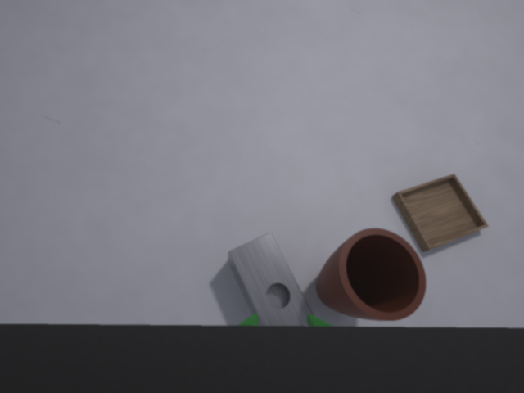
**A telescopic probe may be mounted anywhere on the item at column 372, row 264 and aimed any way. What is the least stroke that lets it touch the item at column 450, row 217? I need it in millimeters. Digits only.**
71

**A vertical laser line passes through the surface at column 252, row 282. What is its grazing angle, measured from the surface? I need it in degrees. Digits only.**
90

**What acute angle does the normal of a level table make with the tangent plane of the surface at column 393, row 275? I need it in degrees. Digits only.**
5

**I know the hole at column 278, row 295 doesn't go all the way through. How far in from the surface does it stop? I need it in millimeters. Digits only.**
11

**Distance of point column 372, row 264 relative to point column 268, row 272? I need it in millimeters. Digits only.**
79

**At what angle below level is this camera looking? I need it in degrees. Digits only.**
65

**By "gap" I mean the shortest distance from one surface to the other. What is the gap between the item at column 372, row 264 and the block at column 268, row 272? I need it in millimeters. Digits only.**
14

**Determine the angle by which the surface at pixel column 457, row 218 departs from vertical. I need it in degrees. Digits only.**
90

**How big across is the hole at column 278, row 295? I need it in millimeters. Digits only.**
18

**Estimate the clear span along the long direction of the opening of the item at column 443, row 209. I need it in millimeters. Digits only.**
65

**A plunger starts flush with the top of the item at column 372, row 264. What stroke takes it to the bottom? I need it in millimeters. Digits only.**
78

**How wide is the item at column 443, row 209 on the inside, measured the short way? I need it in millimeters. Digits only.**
53

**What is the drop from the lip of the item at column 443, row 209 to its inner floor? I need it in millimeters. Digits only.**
8

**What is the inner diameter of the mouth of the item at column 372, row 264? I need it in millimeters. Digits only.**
46

